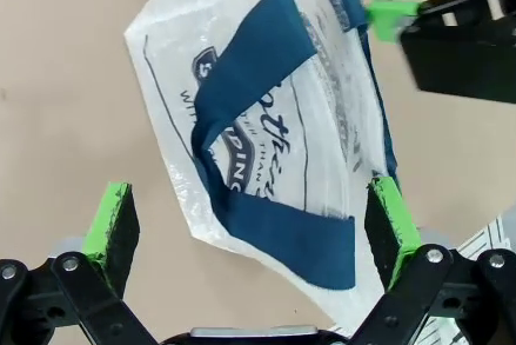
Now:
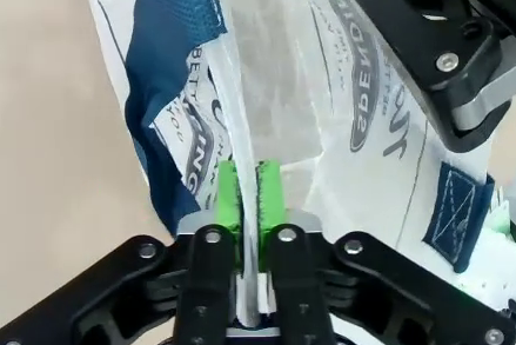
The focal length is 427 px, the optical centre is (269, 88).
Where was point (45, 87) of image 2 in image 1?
[89, 127]
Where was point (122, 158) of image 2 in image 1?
[152, 187]
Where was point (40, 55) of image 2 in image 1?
[85, 101]
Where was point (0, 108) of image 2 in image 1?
[50, 144]
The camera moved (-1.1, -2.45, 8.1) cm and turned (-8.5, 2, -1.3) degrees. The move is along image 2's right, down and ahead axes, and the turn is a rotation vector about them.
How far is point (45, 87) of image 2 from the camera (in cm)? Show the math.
Match in image 1: (89, 127)
Lens distortion: too large to triangulate
Depth by eye ≈ 33.3 cm
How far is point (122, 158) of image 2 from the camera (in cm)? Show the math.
Match in image 1: (152, 187)
Lens distortion: too large to triangulate
Depth by eye ≈ 36.4 cm
